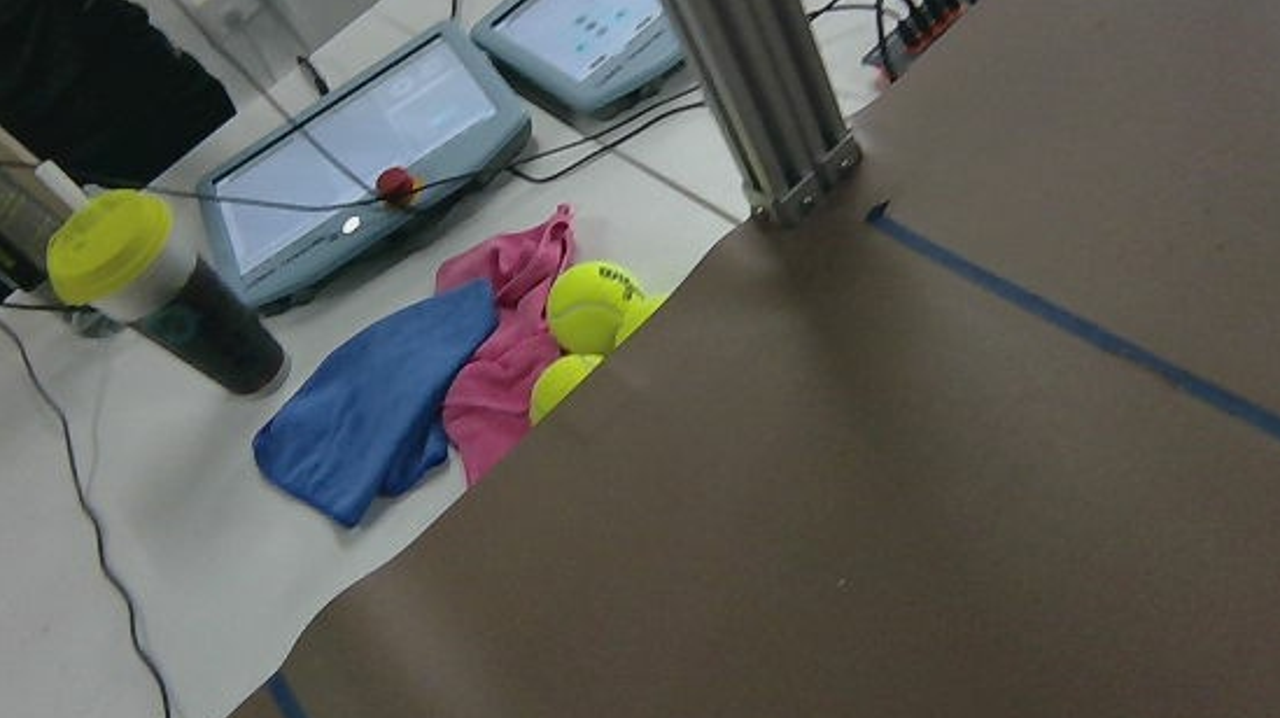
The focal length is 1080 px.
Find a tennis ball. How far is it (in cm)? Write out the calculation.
Pixel: (593, 292)
Opposite edges: (564, 349), (612, 263)
Span in pixels = √((612 - 564)² + (349 - 263)²) = 98 px
True span ≈ 6.5 cm
Depth = focal length × true span / span in pixels = 1080 × 6.5 / 98 = 71.6 cm
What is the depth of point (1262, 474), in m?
0.445
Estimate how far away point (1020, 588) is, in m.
0.450
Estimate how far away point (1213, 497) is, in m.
0.446
